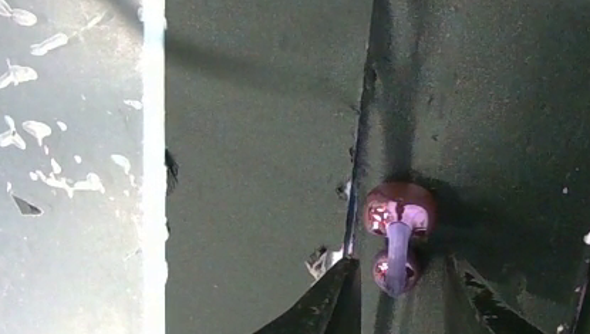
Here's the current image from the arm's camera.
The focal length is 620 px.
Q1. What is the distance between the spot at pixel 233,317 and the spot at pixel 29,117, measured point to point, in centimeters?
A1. 9.1

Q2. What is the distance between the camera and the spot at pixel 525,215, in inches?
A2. 5.4

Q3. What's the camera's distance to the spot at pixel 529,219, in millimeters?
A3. 138

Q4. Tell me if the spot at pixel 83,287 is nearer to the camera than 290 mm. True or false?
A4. true

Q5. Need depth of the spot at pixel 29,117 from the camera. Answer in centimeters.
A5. 21.1

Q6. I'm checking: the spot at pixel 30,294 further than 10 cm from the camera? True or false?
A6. true

